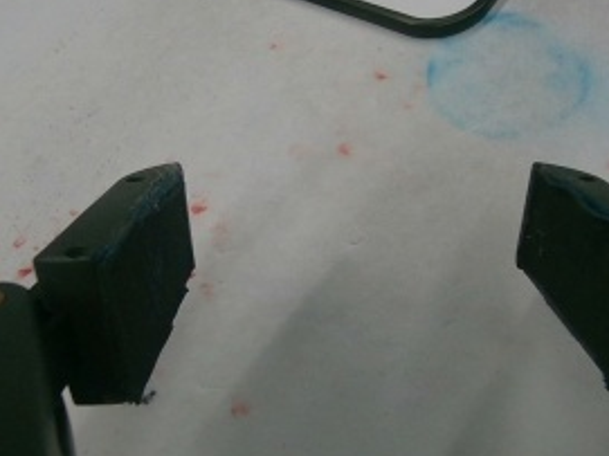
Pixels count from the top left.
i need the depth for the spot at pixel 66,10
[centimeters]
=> 20.8 cm
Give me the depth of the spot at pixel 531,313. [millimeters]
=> 107 mm
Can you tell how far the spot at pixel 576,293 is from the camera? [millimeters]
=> 84 mm
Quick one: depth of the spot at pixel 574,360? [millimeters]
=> 101 mm
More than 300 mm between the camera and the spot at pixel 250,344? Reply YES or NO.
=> NO
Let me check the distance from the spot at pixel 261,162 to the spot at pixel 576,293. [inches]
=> 3.6 in
